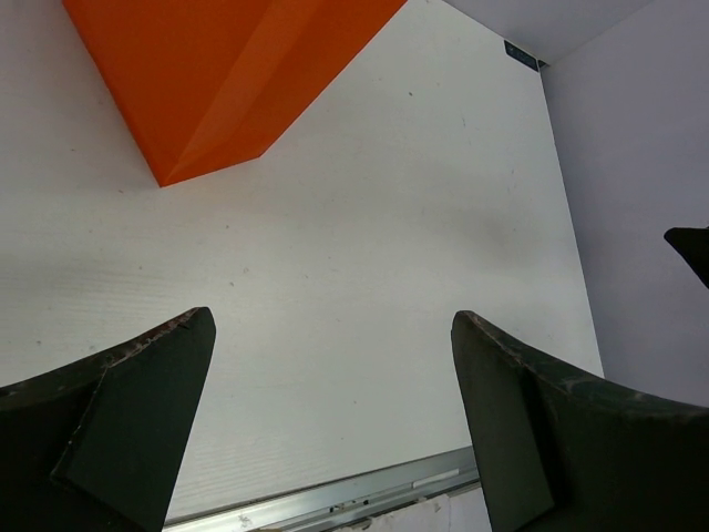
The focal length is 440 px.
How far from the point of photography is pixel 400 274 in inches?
20.84

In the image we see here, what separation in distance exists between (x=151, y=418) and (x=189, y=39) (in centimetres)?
24.0

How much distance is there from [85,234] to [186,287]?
8.9 centimetres

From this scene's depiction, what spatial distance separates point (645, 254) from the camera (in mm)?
758

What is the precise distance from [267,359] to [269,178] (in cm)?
18.5

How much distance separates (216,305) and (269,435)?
0.127 metres

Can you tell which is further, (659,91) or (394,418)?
(659,91)

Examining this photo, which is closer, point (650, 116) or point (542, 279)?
point (542, 279)

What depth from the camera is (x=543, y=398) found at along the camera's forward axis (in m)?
0.080

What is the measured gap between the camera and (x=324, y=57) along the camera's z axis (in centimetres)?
29.9

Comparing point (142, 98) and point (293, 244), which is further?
point (293, 244)

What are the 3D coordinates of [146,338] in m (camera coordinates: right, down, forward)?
(-0.051, 0.018, 0.111)

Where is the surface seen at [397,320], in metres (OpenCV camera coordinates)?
(0.059, 0.059, 0.509)

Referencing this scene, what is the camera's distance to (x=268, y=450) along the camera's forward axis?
389mm

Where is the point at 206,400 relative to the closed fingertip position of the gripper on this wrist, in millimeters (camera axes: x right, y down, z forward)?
(-113, 94, 219)

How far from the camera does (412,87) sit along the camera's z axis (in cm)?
62.8

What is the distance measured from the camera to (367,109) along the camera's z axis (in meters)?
0.564

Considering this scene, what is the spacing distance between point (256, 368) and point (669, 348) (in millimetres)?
702

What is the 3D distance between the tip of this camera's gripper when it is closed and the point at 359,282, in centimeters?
34.2

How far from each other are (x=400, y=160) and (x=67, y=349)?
0.431m

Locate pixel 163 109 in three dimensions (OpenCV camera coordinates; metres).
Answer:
(-0.137, -0.120, 0.323)

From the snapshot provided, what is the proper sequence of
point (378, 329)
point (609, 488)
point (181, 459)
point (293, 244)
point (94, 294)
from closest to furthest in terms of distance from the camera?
point (609, 488) → point (181, 459) → point (94, 294) → point (293, 244) → point (378, 329)

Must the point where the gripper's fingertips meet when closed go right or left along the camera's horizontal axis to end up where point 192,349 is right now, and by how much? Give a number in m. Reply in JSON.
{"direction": "left", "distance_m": 0.041}

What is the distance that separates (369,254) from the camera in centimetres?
50.9

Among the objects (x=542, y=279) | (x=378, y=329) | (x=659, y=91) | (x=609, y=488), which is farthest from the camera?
(x=659, y=91)

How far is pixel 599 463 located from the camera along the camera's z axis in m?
0.062

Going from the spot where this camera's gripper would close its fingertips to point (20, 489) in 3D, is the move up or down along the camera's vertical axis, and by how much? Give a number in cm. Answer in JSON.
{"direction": "down", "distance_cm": 1.6}
